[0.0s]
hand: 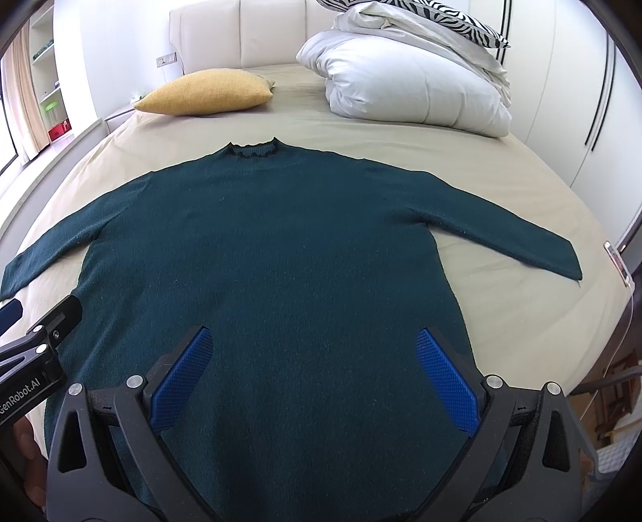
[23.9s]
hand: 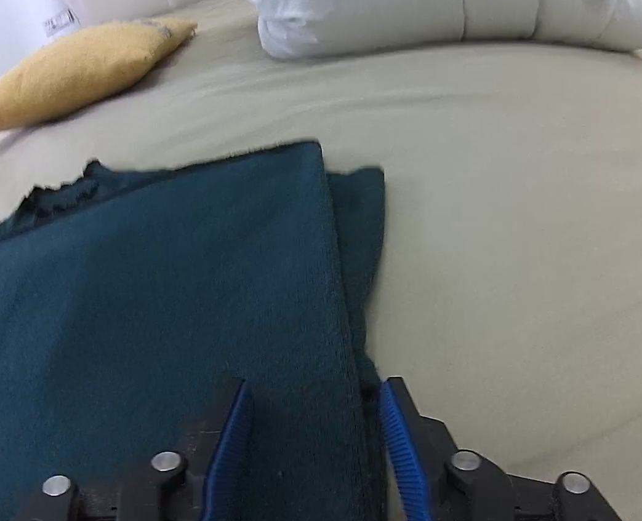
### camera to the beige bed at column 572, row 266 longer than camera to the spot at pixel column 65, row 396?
Yes

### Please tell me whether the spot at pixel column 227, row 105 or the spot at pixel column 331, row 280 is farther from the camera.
spot at pixel column 227, row 105

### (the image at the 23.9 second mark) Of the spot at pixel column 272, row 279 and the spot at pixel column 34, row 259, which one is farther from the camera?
spot at pixel column 34, row 259

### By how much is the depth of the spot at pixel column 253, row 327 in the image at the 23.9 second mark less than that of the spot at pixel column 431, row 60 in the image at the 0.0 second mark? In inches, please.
14.5

